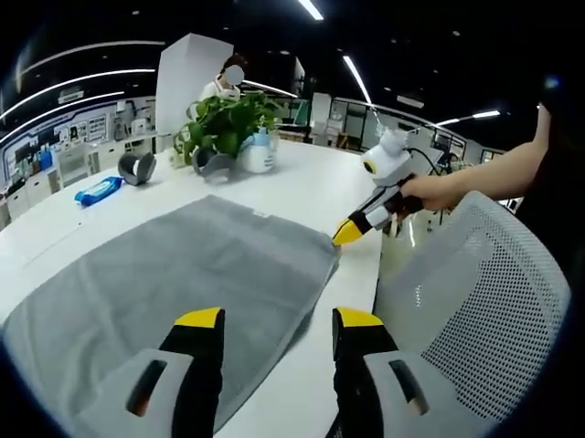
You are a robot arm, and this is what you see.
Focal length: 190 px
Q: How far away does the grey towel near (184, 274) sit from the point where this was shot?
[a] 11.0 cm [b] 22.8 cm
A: b
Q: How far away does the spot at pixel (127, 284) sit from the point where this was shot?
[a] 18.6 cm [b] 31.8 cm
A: a
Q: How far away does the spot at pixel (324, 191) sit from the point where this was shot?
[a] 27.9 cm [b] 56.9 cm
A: b
